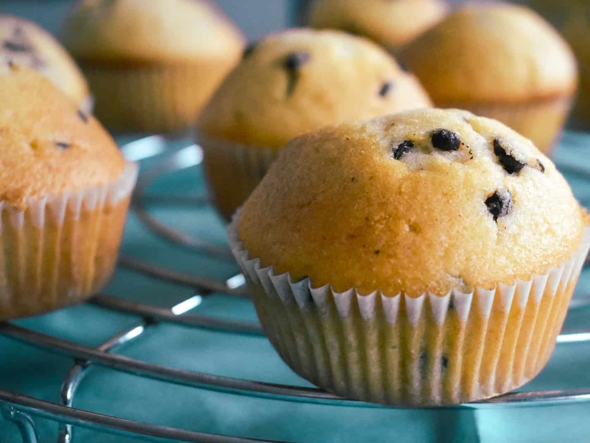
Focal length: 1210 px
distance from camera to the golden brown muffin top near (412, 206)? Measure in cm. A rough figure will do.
about 23 cm
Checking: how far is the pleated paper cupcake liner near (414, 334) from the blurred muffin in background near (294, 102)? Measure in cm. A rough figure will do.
about 10 cm
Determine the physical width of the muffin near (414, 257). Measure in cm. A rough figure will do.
about 7 cm
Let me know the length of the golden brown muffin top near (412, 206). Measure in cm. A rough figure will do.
about 7 cm
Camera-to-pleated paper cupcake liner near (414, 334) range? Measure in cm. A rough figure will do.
about 24 cm
